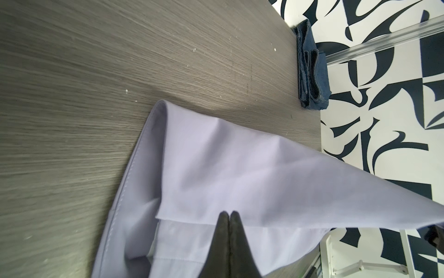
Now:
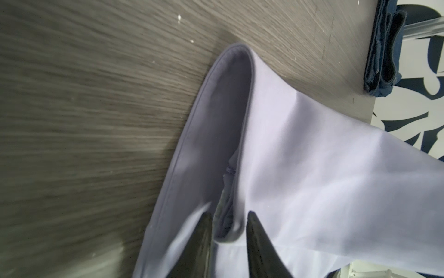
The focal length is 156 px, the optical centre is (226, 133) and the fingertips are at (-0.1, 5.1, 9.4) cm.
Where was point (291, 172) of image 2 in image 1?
[209, 170]
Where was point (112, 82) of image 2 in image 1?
[87, 130]
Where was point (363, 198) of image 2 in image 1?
[273, 185]
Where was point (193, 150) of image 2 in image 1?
[141, 163]
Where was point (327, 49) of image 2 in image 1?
[250, 85]
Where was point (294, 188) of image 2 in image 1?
[212, 180]
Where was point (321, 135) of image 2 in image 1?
[232, 144]
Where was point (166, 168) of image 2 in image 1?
[122, 176]
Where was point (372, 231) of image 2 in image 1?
[278, 205]
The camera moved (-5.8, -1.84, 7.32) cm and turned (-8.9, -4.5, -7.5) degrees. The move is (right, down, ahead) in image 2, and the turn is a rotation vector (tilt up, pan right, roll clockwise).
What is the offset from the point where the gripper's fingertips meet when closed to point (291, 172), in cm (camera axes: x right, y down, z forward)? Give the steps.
In image 1: (209, 170)
Lens distortion: small
With the camera's turn undone = (209, 170) rotated by (8.9, 4.5, 7.5) degrees = (219, 143)
Parallax in x = 219 - 291 = -72 px
Pixels from centre = 219 - 226 = -7 px
Depth = (focal length * move right - pixels from centre * move ahead) / parallax = (156 * (-5.8) - (-7) * 7.32) / (-72) = (-904.8 - (-51.24)) / (-72) = -853.56 / (-72) = 11.9 cm
Right of the camera ~ 4.9 cm
Down from the camera ~ 2.8 cm
Offset = (right, down, depth) - fingertips = (4.9, 2.8, 11.9) - (-0.1, 5.1, 9.4) = (5.0, -2.3, 2.5) cm
Is that point where the fingertips would close? no
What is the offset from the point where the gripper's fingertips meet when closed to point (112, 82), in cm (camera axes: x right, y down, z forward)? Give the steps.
In image 1: (87, 130)
Lens distortion: small
With the camera's turn undone = (87, 130) rotated by (8.9, 4.5, 7.5) degrees = (108, 90)
Parallax in y = 90 - 82 = 8 px, too small to triangulate
Depth ~ 7.5 cm
Right of the camera = (x - centre x) * depth / focal length = (112 - 226) * 7.5 / 156 = -5.5 cm
Down from the camera = (y - centre y) * depth / focal length = (82 - 133) * 7.5 / 156 = -2.5 cm
Offset = (right, down, depth) - fingertips = (-5.5, -2.5, 7.5) - (-0.1, 5.1, 9.4) = (-5.4, -7.6, -1.9) cm
Is that point where the fingertips would close? no
